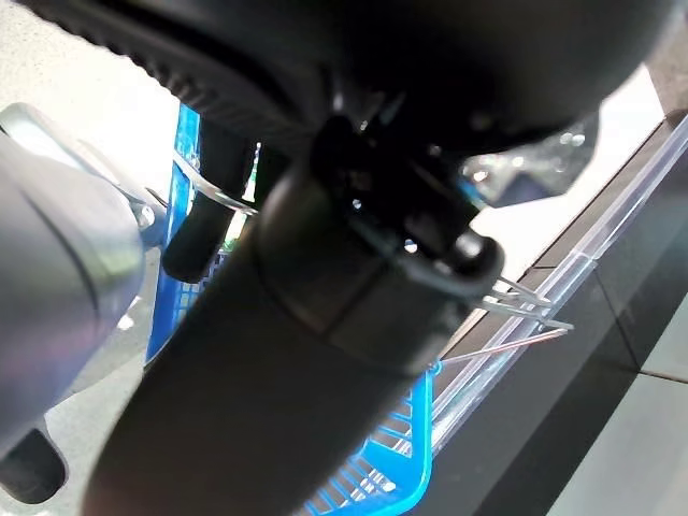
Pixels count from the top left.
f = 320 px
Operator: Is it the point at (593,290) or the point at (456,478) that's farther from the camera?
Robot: My answer is the point at (593,290).
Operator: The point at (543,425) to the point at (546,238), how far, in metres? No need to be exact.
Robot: approx 0.39m
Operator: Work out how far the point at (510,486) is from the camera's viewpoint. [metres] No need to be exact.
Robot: Around 0.52m.
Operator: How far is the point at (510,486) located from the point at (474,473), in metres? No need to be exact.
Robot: About 0.09m apart.
